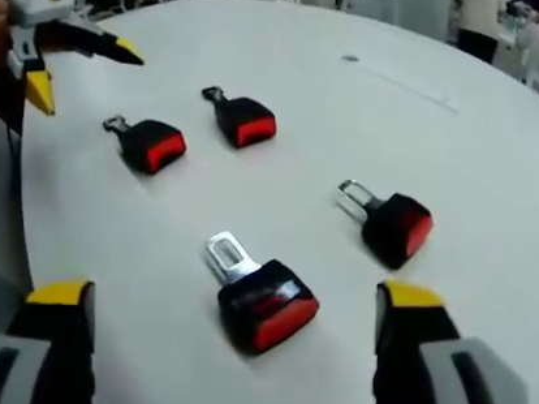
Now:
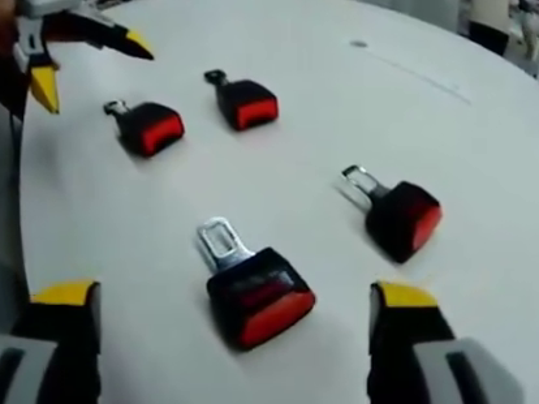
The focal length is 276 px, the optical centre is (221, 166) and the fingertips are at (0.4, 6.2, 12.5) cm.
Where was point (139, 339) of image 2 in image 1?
[152, 349]
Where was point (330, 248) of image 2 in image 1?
[329, 258]
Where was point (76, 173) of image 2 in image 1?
[79, 190]
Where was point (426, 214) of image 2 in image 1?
[418, 223]
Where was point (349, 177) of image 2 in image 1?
[345, 191]
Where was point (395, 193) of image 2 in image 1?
[388, 205]
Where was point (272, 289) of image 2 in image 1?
[280, 298]
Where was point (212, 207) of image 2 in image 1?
[215, 223]
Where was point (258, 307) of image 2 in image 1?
[267, 315]
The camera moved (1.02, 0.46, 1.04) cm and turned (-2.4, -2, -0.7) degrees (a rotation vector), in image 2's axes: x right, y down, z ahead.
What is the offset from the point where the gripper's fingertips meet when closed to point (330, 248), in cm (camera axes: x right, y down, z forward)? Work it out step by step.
Same point in image 1: (329, 258)
Lens distortion: too large to triangulate
Depth ≈ 17.4 cm
Right of the camera ≈ 7.5 cm
Down from the camera ≈ 5.7 cm
From the fingertips = (right, down, depth) − fingertips = (7.5, 5.7, 17.4) − (0.4, 6.2, 12.5) = (7.1, -0.5, 4.9) cm
Between the fingers? no
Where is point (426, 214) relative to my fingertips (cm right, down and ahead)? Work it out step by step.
Same point in image 1: (418, 223)
Lens distortion: too large to triangulate
Depth ≈ 14.5 cm
Right of the camera ≈ 13.7 cm
Down from the camera ≈ 3.2 cm
From the fingertips = (right, down, depth) − fingertips = (13.7, 3.2, 14.5) − (0.4, 6.2, 12.5) = (13.3, -3.0, 2.0) cm
Between the fingers? no
